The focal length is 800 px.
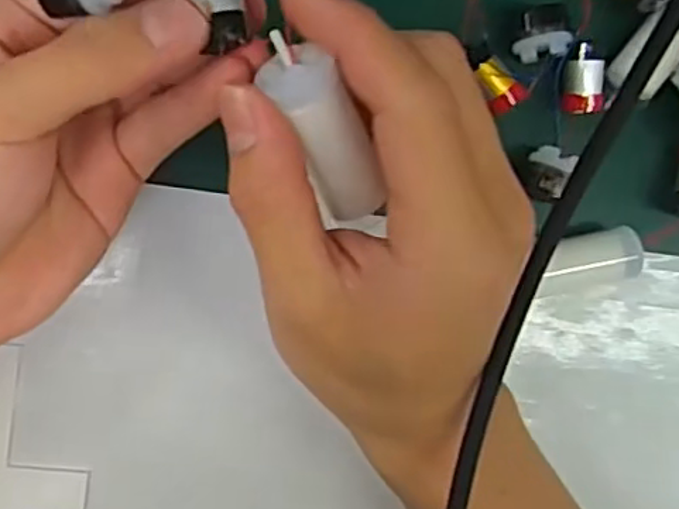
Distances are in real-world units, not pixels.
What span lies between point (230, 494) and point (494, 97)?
0.18 meters

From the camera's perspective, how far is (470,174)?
198 millimetres

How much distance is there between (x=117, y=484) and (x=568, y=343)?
188 mm

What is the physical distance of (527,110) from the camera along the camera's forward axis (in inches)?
12.42

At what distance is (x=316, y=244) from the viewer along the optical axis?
20.6 cm

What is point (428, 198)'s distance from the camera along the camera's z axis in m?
0.19

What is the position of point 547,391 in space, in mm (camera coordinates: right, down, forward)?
(83, 56, 338)

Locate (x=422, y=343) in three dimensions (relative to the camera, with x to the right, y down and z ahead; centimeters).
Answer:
(2.0, 2.2, 20.1)

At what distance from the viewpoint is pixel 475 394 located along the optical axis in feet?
0.76

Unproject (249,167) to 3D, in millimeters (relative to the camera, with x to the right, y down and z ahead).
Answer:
(-23, -22, 199)

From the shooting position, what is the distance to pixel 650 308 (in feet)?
1.12

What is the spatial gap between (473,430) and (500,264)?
0.187 ft

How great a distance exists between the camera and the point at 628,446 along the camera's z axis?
34.4 centimetres

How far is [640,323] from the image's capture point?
13.51 inches

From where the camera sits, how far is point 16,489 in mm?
291

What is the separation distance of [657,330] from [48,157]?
0.839 ft
